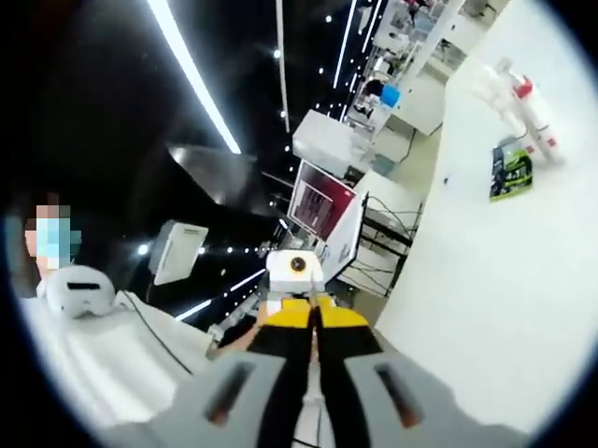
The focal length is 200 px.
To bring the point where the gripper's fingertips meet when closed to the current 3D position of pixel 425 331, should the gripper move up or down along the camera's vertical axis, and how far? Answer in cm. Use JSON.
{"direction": "down", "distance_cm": 16.7}

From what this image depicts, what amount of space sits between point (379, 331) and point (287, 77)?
4.015 m

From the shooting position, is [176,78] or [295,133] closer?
[176,78]

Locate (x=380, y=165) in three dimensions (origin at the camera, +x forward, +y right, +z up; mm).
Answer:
(4102, 1513, 1185)

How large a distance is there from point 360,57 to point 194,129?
5387 millimetres

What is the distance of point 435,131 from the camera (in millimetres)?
2352

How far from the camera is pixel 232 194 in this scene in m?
0.834

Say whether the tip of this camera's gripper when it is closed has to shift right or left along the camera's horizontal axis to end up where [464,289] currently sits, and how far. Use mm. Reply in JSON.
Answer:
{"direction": "right", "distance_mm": 257}

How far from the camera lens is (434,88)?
1.752m

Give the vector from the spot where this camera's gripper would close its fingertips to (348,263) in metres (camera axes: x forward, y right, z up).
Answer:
(0.377, 0.084, -0.065)

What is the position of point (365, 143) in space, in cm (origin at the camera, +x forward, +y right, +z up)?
(381.0, 110.7, 158.5)

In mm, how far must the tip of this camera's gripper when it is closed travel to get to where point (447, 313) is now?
295

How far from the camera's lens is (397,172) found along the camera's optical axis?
3540 millimetres

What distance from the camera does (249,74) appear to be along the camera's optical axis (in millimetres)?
2236

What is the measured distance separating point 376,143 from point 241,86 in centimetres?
262.8

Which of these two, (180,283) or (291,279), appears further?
(180,283)

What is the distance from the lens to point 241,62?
1938 millimetres

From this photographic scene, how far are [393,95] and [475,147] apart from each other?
105.81 inches

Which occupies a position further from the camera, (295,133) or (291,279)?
(295,133)

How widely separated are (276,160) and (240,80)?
8.448 feet

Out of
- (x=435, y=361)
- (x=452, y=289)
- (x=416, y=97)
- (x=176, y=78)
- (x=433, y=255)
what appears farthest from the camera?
(x=416, y=97)

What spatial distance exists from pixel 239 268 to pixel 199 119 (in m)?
4.369

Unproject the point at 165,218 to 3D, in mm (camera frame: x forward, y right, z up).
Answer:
(2168, -2056, -6)

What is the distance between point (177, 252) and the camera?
224.6 centimetres

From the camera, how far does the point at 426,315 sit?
1.035ft

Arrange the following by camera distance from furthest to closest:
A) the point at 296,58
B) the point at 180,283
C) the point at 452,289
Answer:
the point at 180,283 > the point at 296,58 > the point at 452,289

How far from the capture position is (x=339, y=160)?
4.466 meters
